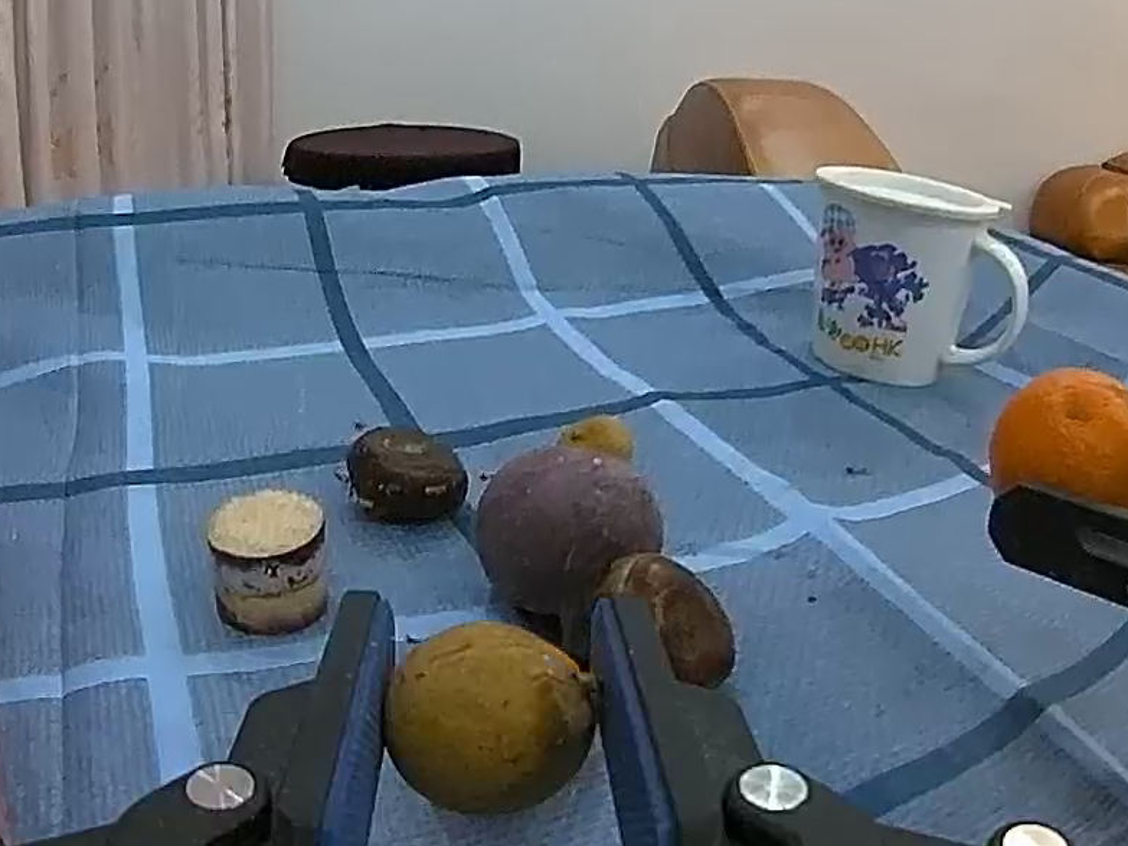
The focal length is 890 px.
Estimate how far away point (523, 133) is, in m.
2.590
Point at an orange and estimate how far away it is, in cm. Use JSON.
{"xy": [1079, 434], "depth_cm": 15.4}
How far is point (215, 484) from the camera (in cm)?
29.9
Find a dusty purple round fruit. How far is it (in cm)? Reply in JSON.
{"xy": [559, 513], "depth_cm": 22.2}
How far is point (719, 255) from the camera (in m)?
0.510
